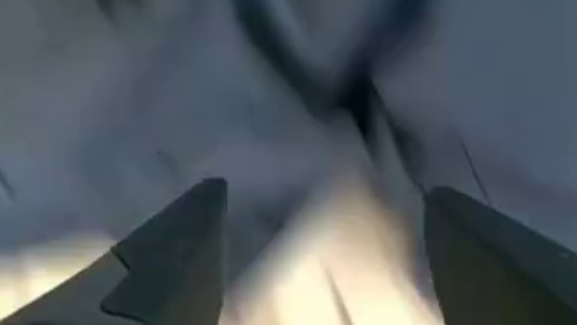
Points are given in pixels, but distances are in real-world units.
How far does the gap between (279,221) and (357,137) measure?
0.200 feet

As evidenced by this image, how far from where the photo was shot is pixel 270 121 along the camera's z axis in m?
0.303

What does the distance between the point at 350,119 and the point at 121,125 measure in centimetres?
12.2

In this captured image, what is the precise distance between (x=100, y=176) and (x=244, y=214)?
0.258 feet

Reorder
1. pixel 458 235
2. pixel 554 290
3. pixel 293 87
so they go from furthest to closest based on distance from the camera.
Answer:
pixel 293 87
pixel 458 235
pixel 554 290

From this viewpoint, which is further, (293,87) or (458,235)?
(293,87)

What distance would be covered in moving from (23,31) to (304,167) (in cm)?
18.1

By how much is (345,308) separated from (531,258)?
244mm

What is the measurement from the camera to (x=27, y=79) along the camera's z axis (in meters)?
0.315

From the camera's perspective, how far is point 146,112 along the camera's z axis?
303 millimetres

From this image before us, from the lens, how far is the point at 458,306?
3.70 inches

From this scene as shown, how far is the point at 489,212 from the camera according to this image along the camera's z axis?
3.70 inches

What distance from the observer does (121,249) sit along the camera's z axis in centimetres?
7.5

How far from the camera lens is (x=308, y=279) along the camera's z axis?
1.034ft

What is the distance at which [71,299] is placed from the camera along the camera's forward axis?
0.063 m

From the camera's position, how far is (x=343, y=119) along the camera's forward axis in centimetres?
30.6

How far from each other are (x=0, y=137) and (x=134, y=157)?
7.5 centimetres

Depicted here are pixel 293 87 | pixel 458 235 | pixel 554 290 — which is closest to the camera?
pixel 554 290

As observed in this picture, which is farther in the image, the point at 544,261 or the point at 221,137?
the point at 221,137

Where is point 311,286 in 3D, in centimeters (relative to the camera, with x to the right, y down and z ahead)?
(1.2, 6.5, 31.4)

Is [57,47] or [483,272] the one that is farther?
[57,47]

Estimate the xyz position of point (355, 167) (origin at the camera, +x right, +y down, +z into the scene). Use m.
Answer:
(0.036, 0.002, 0.313)

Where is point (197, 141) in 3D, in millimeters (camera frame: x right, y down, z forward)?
(-48, -12, 303)
